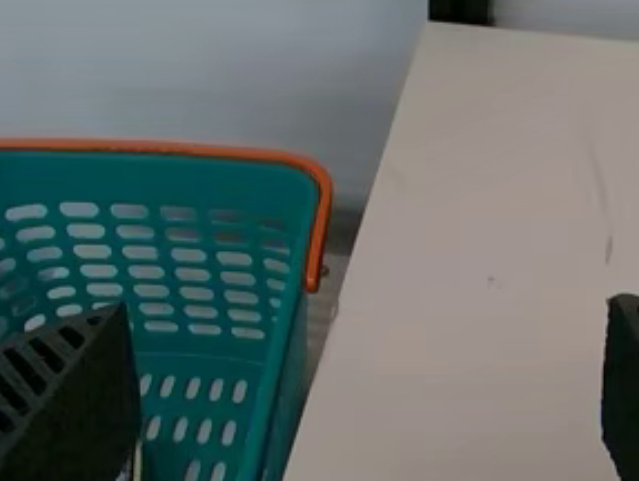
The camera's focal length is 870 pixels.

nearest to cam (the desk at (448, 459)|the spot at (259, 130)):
desk at (448, 459)
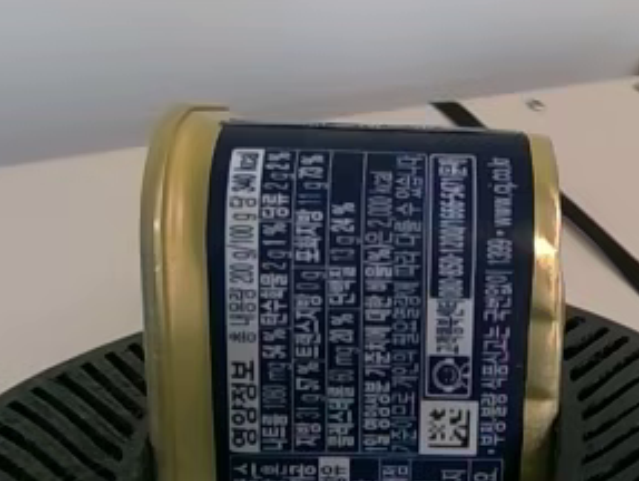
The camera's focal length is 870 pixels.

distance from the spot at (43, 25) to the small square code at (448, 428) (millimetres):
446
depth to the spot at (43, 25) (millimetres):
493
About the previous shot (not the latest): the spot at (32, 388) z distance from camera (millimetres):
114
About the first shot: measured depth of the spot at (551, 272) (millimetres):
416
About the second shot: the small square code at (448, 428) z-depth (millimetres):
100
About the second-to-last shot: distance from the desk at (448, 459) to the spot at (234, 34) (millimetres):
432
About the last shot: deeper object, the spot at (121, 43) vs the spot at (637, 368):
spot at (121, 43)
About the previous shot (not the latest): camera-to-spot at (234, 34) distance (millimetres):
687
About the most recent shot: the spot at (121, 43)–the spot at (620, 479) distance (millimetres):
479
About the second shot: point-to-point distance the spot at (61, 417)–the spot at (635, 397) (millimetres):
69
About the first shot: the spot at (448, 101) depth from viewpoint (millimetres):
515
